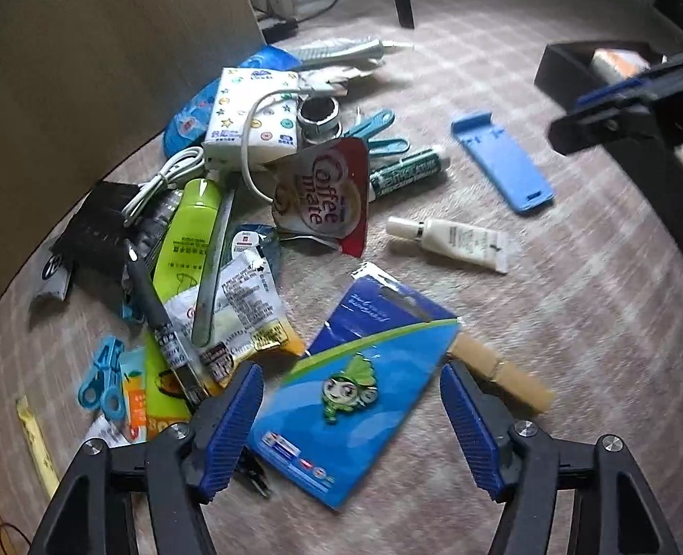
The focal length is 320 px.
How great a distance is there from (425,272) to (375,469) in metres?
0.101

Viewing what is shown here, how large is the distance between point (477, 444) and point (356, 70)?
0.240 meters

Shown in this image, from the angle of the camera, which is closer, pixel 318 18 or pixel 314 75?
pixel 314 75

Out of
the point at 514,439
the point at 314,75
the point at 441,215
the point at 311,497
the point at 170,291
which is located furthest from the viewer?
the point at 314,75

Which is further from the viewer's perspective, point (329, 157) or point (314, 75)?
point (314, 75)

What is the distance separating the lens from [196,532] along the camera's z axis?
42 mm

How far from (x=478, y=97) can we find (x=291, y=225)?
0.180 m

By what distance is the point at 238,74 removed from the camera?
17.3 centimetres

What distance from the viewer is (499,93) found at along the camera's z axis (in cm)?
20.6

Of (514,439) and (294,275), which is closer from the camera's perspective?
(514,439)

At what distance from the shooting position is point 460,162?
0.184 meters

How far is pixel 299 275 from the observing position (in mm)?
168

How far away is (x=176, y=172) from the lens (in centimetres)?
18.4

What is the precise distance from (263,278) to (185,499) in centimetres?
11.3

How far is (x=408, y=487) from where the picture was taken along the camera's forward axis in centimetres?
12.4

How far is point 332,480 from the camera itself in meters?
0.125

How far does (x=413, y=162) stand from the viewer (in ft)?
0.555

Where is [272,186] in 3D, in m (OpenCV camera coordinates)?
(-0.040, -0.053, 0.180)

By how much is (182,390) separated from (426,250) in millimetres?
146

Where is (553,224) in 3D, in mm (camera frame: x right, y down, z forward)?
(128, -33, 162)

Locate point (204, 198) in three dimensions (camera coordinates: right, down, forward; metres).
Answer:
(-0.078, -0.045, 0.167)

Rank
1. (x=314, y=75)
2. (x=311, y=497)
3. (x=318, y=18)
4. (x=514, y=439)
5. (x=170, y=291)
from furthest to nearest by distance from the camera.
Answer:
(x=318, y=18) > (x=314, y=75) > (x=170, y=291) > (x=311, y=497) > (x=514, y=439)

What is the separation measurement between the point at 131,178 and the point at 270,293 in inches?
7.16
